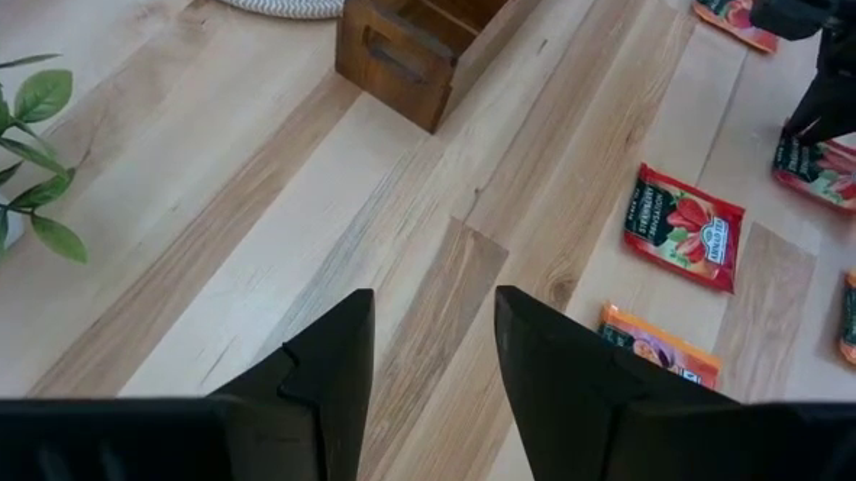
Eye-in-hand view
Q: Looking at the gripper, is the red tea packet at (684, 223) off to its left or its right?
A: right
Q: how far do I still have to push forward to be even with the dark green label at (651, 207)
Measure in millimeters.
A: approximately 190 mm
Q: Would the gripper still be short of the wooden box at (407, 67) after advancing 90 mm in the direction it points? True or false?
A: true
Q: How far left or right of the fingertips is the red tea sachet at (813, 167), in millimeters?
A: right: 286 mm
Q: How far to the left or right of where the gripper is pointing is the dark green label at (651, 207), in millimeters?
A: right: 153 mm
Q: If the gripper moves 430 mm in the direction it points, is it still short of the red tea packet at (684, 223), or not? True or false?
A: false
